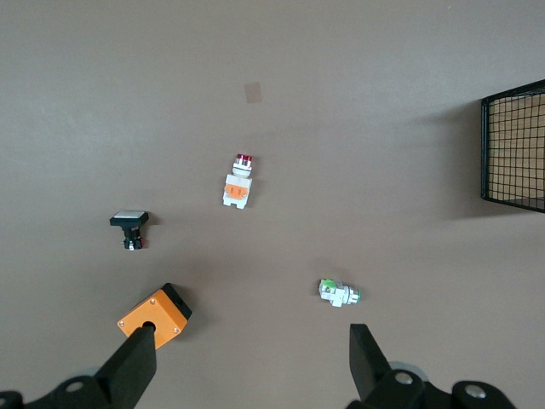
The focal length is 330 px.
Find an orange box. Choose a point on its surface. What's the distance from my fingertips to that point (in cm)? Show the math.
Where the fingertips would meet: at (254, 333), depth: about 16.4 cm
Orange box: at (163, 311), depth: about 50.8 cm
Forward = object depth - fingertip depth = 50.8 - 16.4 = 34.4 cm
Right of the fingertips: about -16.2 cm
Down from the fingertips: about 9.7 cm
Total distance = sqrt(forward^2 + right^2 + down^2) = sqrt(34.4^2 + (-16.2)^2 + 9.7^2) = 39.2 cm
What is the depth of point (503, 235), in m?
0.531
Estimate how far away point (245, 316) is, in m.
0.572
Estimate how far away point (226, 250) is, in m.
0.552
